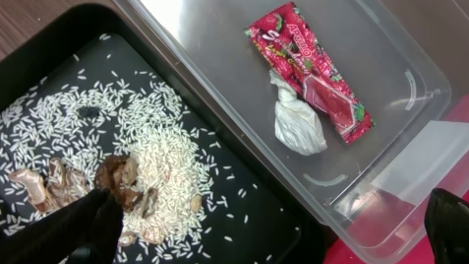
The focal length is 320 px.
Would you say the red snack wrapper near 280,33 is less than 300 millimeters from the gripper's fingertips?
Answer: Yes.
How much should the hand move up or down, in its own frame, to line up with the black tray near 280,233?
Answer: Down: 160 millimeters.
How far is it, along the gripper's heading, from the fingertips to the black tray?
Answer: Around 124 millimeters.
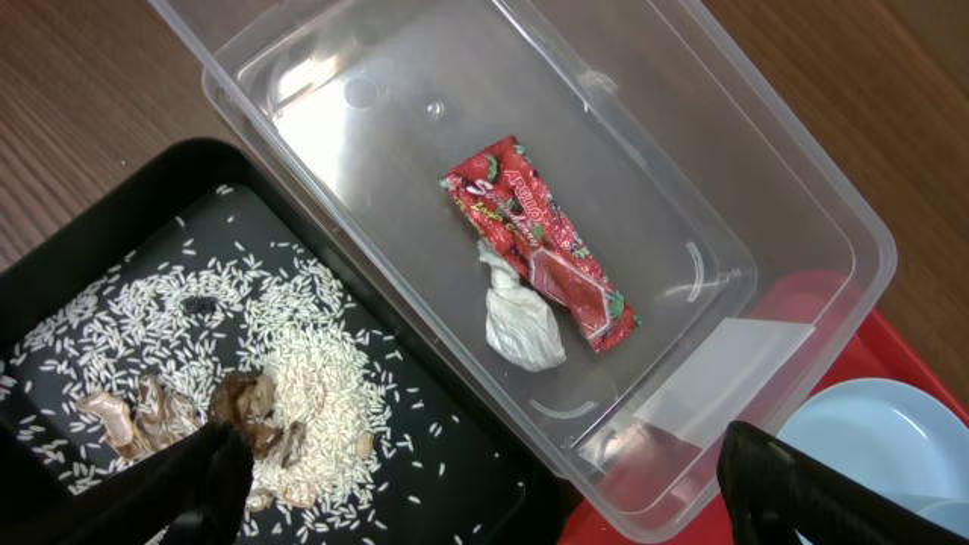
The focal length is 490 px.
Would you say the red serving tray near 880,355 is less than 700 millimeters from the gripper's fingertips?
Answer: Yes.
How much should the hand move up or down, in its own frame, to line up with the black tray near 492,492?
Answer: Down: 160 millimeters.
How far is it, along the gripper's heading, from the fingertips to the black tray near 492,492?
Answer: Around 123 millimeters.
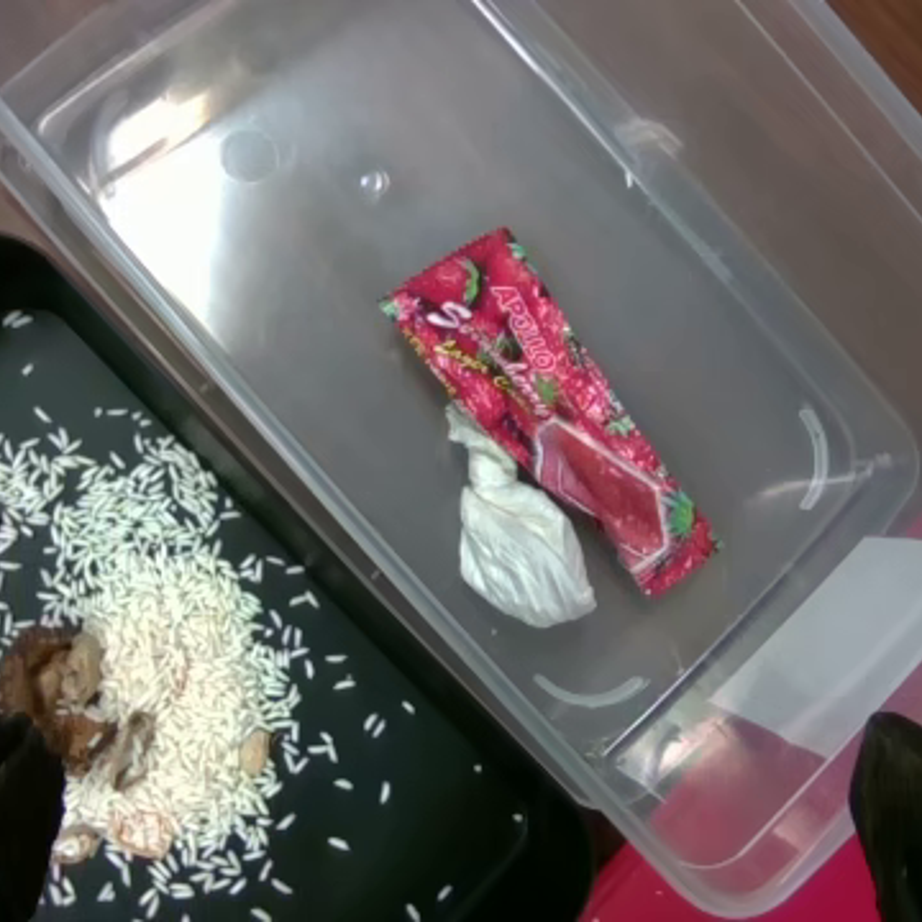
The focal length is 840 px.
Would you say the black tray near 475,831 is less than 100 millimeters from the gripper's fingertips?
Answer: No.
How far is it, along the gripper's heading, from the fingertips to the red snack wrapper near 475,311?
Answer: Around 204 millimeters.
